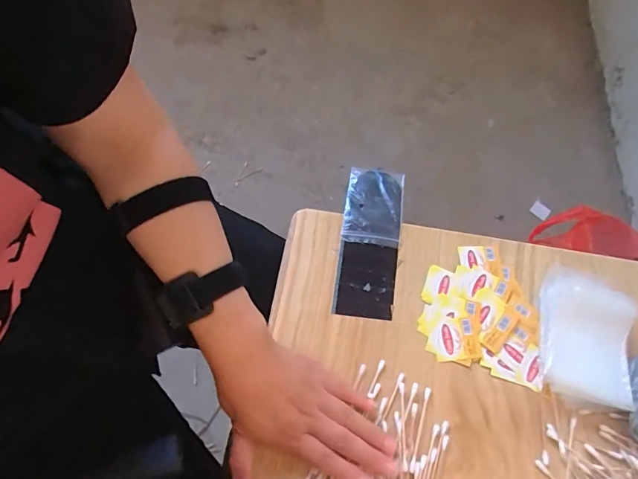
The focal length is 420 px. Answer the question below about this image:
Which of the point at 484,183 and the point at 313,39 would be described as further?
the point at 313,39

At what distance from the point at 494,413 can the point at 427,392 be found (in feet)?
0.205

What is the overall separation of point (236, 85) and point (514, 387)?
125.0 cm

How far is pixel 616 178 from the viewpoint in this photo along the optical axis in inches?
47.26

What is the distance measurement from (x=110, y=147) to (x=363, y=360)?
0.275m

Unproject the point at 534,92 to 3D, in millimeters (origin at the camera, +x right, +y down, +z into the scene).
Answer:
(704, -480, 1366)

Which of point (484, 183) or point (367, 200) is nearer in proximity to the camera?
point (367, 200)

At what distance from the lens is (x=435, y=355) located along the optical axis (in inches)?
15.76

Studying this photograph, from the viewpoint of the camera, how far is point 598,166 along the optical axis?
4.034 feet

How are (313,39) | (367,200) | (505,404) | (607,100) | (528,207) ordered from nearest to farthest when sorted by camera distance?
(505,404)
(367,200)
(528,207)
(607,100)
(313,39)

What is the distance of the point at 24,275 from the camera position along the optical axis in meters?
0.267

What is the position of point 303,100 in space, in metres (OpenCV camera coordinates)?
(-0.048, -0.437, 1.311)

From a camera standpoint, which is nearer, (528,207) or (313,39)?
(528,207)

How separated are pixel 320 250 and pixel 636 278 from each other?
1.118 ft

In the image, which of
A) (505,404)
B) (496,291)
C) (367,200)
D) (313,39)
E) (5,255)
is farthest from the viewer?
(313,39)

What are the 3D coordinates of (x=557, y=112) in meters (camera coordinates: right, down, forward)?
(0.767, -0.408, 1.345)

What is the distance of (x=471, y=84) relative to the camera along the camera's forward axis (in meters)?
1.331

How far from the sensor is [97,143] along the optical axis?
11.08 inches

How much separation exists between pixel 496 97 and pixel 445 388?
4.097 feet

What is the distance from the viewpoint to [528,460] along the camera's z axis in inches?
14.35

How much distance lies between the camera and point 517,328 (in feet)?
1.353

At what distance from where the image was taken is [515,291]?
427mm

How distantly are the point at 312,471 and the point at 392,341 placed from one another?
13.4 cm
